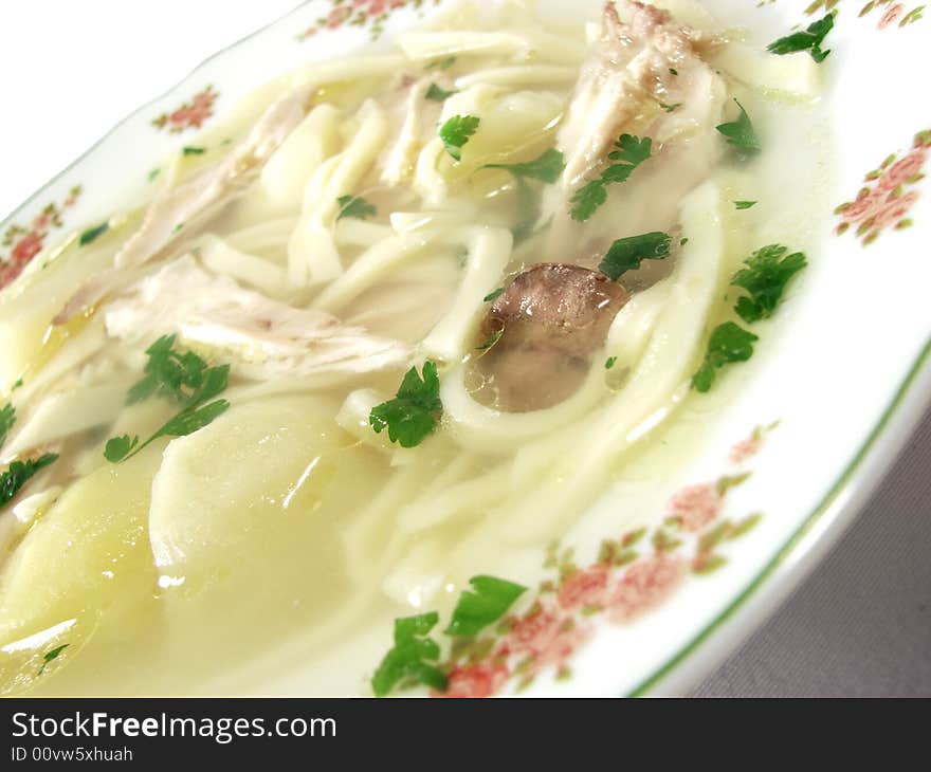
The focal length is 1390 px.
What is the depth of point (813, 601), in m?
0.213
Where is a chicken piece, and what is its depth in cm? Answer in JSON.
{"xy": [247, 327], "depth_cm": 25.6}
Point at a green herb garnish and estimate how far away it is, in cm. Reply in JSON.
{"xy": [175, 388], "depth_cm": 25.8}
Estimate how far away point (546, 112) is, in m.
0.269
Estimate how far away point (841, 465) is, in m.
0.167
